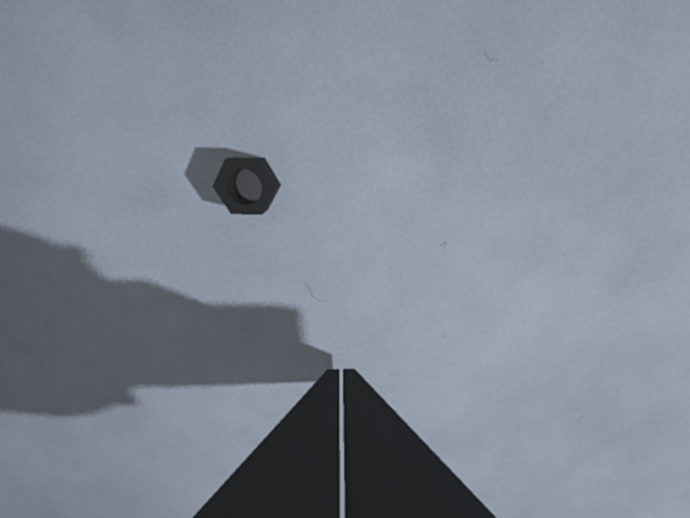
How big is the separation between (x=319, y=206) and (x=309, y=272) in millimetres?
19

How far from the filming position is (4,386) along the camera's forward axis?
0.10 metres

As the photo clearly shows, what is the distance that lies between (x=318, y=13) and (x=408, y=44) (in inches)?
0.80

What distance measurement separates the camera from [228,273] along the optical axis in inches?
3.46

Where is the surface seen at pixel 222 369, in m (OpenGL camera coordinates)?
(-0.039, -0.035, -0.099)

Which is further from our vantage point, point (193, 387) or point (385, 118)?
point (193, 387)

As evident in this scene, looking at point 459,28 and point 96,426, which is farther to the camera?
point 96,426

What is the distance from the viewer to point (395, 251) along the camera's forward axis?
86mm

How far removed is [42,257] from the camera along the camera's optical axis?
8.6 cm

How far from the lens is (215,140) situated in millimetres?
76

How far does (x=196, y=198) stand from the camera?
81mm

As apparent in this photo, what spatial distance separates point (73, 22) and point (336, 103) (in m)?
0.06

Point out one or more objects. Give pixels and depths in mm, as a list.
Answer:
- nut [232,192]: 76 mm

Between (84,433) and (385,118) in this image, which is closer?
(385,118)

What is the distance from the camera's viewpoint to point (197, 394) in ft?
0.34

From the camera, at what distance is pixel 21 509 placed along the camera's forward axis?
4.79 inches

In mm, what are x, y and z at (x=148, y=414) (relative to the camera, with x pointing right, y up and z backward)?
(-66, -52, -105)

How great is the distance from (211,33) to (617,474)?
0.610 ft
